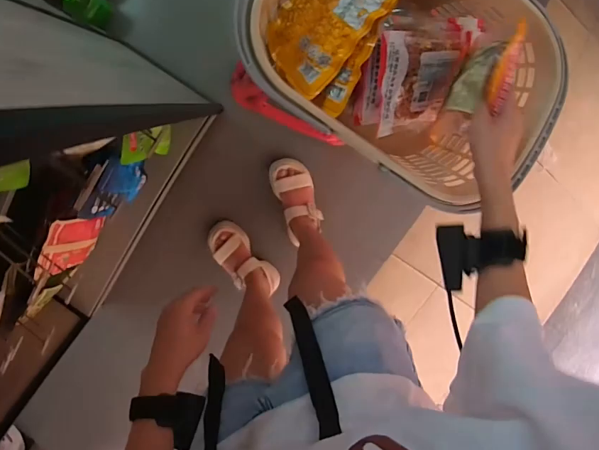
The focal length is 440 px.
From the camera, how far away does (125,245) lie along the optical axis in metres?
1.05

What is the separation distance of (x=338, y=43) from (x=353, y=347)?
374 mm

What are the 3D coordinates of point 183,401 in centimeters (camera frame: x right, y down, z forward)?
(-12.0, 19.0, 42.9)

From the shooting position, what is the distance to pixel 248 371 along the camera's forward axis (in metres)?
0.64

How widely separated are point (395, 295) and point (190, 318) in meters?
1.01

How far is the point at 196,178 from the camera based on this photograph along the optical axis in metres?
1.18

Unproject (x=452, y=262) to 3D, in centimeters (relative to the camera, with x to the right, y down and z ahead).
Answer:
(15.8, 4.0, 43.2)

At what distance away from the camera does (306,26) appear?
54.0 cm

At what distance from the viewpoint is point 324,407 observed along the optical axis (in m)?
0.44

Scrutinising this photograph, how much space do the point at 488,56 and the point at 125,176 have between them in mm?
701

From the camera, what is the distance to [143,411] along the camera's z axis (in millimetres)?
398

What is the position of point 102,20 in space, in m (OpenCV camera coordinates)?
(-0.503, -0.524, 0.954)

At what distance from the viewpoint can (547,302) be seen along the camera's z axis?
68.52 inches

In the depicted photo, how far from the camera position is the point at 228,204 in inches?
46.18

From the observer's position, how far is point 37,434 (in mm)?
1348
